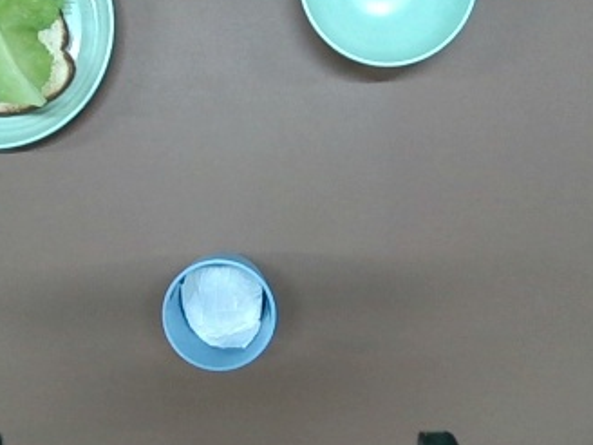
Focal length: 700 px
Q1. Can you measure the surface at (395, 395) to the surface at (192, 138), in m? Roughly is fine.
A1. 0.28 m

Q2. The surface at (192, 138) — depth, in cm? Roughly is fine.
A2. 58 cm

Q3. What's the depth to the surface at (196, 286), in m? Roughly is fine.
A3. 0.57 m

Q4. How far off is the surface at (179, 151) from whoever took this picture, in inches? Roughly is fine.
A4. 23 in

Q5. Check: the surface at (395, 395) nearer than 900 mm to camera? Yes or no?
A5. yes

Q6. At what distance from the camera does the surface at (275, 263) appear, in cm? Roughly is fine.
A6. 59 cm

